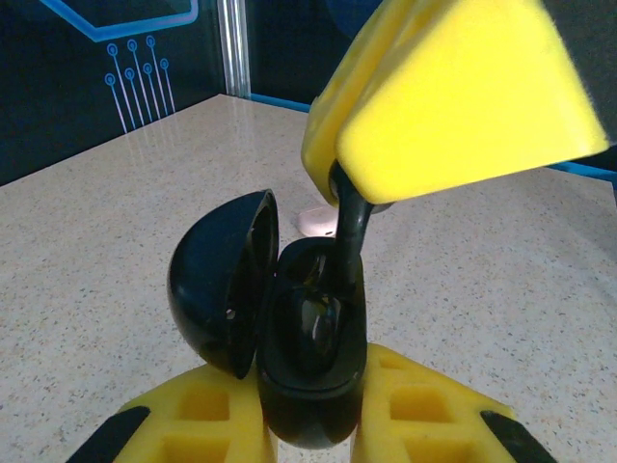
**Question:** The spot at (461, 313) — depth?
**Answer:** Roughly 33.0 cm.

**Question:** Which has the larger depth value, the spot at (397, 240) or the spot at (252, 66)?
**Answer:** The spot at (252, 66).

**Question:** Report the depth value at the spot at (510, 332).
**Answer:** Roughly 31.5 cm.

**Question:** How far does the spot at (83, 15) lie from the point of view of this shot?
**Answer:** Roughly 51.5 cm.

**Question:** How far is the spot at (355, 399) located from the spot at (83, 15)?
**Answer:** Roughly 64.3 cm.

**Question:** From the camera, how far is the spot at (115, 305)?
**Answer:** Roughly 33.0 cm.

